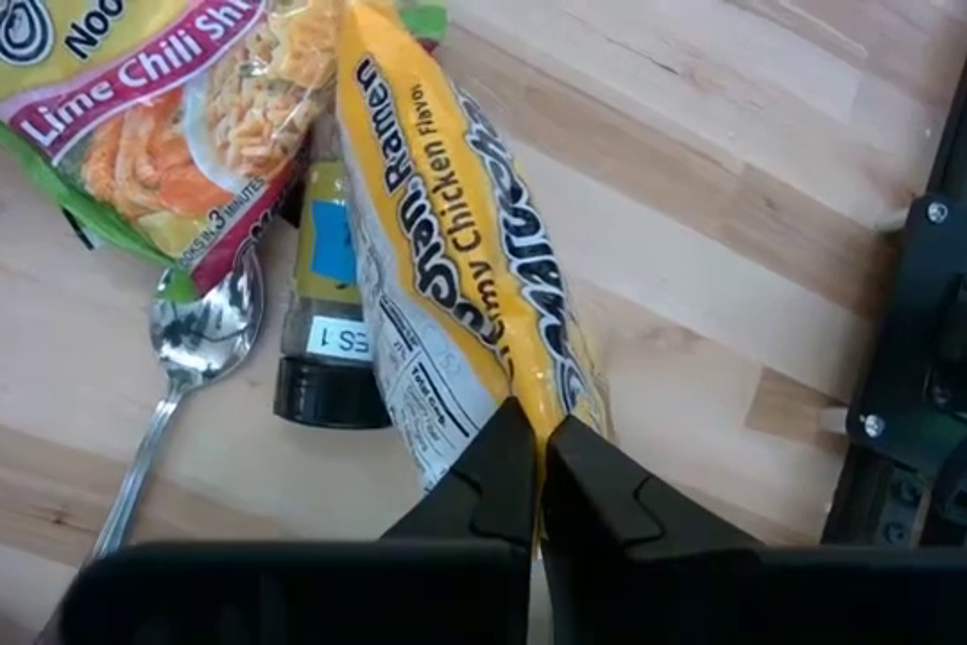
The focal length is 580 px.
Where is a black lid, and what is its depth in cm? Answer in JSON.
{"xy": [326, 393], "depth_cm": 18.8}
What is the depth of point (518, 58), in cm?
25.6
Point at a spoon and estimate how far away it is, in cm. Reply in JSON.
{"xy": [203, 332], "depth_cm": 20.1}
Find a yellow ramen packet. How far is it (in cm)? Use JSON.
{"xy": [477, 343], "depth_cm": 11.2}
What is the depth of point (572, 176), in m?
0.26
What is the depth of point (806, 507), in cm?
27.5
